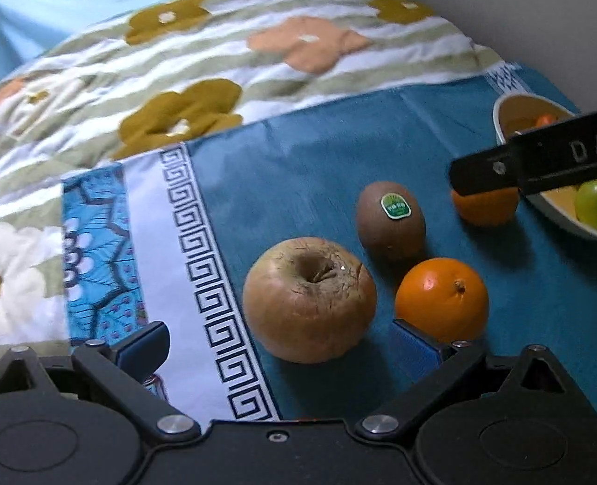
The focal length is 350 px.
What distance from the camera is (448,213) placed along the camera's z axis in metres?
0.277

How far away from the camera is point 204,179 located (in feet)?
0.960

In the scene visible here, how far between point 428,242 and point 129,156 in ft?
1.854

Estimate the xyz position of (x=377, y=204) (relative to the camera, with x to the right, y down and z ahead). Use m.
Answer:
(0.055, -0.027, 0.236)

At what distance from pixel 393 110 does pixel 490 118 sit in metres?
0.128

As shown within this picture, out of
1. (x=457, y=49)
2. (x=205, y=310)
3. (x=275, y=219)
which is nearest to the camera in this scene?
(x=205, y=310)

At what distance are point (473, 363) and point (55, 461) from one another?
101mm

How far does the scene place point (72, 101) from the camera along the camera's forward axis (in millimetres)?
683

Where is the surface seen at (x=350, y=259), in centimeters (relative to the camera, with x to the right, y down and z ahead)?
(2.9, 1.0, 19.5)

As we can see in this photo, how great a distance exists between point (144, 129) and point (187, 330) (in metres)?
0.541

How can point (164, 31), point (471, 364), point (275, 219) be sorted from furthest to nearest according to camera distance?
point (164, 31) > point (275, 219) > point (471, 364)

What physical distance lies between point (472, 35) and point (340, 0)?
0.490 metres

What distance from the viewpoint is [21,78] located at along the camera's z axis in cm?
71.9

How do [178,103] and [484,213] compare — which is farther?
[178,103]

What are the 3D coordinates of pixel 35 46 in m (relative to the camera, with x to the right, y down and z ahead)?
(-1.101, -0.846, 0.973)

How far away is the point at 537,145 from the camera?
0.105m

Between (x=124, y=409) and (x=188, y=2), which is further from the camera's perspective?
(x=188, y=2)

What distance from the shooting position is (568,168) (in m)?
0.097

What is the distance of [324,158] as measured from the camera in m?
0.306

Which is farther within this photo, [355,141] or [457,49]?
[457,49]

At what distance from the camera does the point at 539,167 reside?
0.354 ft

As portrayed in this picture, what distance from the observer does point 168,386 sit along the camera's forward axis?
20.3 cm

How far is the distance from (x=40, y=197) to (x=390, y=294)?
0.664 meters
